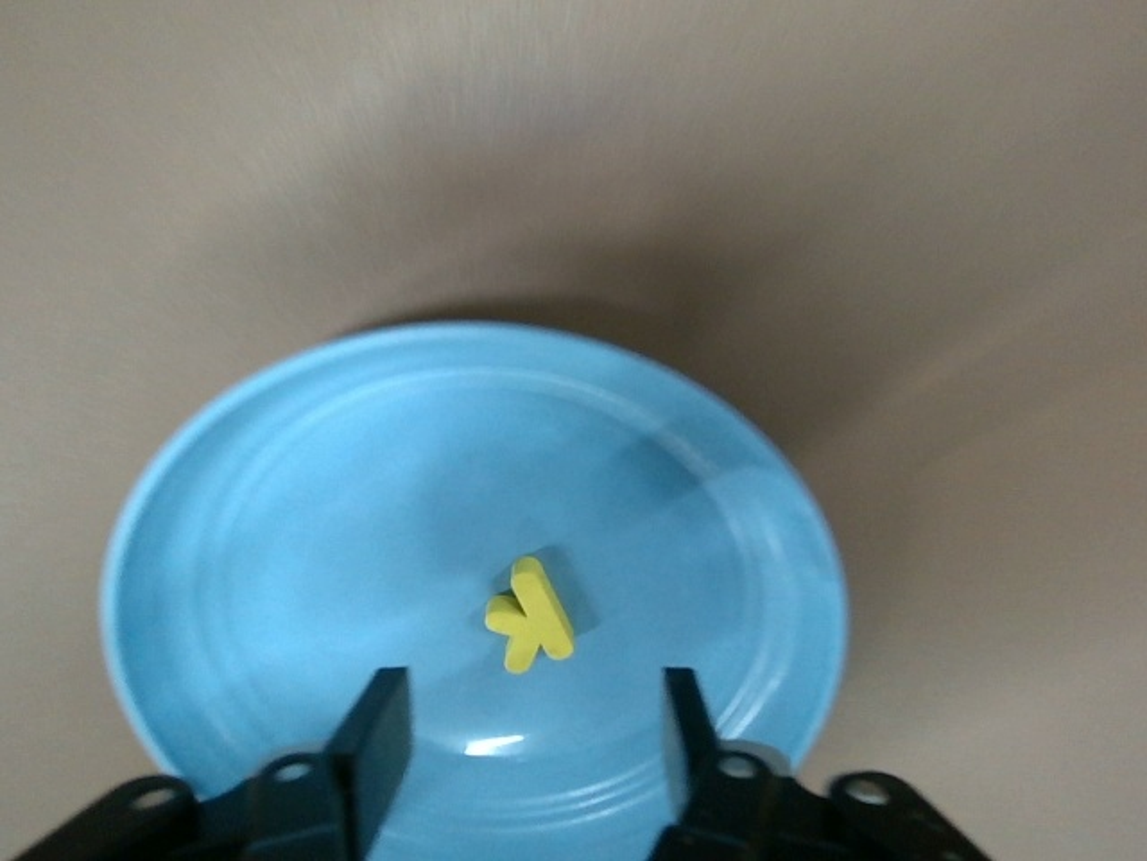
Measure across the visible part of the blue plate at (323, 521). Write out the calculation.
Real size ~ 18.9 cm
Edges: (101, 591), (845, 591)
Size in the image = 845 - 101 = 744 px
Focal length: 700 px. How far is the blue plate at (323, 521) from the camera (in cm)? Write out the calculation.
Depth = focal length * real size / size in the image = 700 * 18.9 / 744 = 17.8 cm
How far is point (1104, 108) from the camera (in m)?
0.163
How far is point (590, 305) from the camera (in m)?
0.175
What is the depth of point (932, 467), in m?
0.198
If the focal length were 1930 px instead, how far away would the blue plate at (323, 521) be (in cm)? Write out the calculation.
Depth = focal length * real size / size in the image = 1930 * 18.9 / 744 = 49.0 cm
